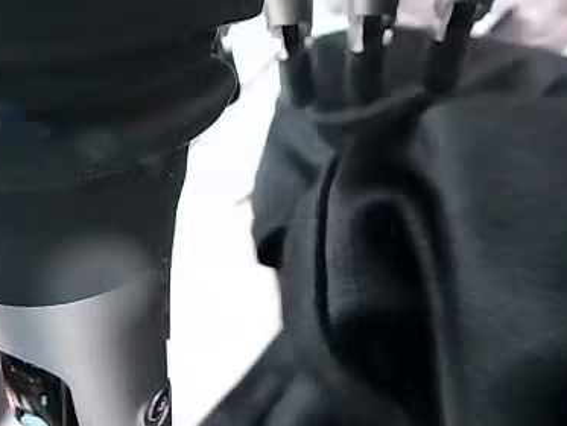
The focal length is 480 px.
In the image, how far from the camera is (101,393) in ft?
0.291

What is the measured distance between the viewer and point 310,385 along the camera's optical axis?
126mm

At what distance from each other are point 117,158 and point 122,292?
0.086 ft

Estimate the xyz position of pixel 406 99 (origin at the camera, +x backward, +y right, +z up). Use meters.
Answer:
(-0.155, 0.040, 0.037)

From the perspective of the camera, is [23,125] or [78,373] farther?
[78,373]

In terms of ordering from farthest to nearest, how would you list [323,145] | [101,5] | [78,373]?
[323,145]
[78,373]
[101,5]

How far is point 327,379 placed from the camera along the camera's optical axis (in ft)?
0.401

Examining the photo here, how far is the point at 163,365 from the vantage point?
0.316 ft

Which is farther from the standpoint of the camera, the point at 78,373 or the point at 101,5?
the point at 78,373

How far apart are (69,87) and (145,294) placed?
0.038 meters

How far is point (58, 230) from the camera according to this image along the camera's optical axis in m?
0.068

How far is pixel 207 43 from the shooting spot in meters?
0.065

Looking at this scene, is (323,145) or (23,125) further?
(323,145)

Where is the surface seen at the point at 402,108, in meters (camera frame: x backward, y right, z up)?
(-0.152, 0.038, 0.033)

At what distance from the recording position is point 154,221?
7.5cm

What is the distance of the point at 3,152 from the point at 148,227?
0.076ft

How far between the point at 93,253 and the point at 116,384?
0.030m

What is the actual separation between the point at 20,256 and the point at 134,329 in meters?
0.023

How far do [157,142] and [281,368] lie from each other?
152 mm

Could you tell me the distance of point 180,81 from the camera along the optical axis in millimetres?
65

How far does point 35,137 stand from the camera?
2.29 inches

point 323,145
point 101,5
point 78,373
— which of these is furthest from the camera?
point 323,145

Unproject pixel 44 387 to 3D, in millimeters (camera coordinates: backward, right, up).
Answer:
(-86, -42, -31)
